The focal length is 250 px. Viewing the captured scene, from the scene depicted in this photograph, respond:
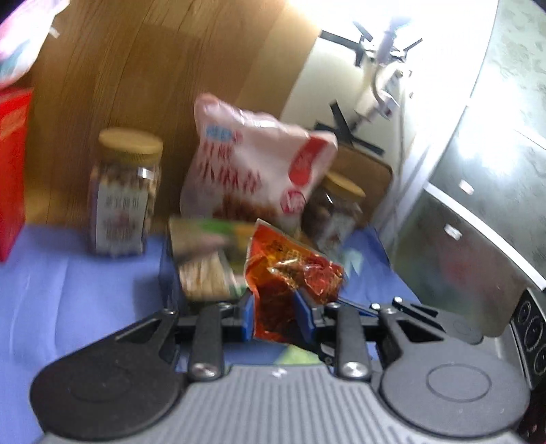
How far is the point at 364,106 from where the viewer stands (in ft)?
1.412

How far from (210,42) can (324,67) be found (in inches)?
8.30

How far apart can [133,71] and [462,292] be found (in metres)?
0.787

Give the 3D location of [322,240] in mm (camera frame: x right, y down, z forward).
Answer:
(80, 15, 465)

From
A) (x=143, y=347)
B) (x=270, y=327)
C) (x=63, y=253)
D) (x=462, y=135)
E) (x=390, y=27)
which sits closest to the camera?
(x=143, y=347)

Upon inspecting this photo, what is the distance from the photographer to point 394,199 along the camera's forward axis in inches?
26.20

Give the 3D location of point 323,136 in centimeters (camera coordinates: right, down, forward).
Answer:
(7.5, -16.2, 40.5)

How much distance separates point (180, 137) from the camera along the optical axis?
340mm

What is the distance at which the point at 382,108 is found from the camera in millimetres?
405

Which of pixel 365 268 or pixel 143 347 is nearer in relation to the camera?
pixel 143 347

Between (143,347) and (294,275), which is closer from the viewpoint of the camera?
(143,347)

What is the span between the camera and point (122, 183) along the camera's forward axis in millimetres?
252

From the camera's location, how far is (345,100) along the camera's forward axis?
43.9cm

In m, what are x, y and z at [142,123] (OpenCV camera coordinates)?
(-0.195, -0.154, 0.299)

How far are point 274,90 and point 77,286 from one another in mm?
397

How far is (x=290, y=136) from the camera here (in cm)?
36.8

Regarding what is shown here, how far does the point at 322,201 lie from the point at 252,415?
0.421 m

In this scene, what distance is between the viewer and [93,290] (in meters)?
0.228

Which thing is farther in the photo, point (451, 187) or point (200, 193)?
point (451, 187)

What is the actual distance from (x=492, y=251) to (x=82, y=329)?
74.7 centimetres

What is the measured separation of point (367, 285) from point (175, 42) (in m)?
0.540

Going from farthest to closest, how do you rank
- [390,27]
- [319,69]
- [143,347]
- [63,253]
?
[319,69], [390,27], [63,253], [143,347]

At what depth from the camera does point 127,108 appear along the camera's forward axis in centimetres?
27.5
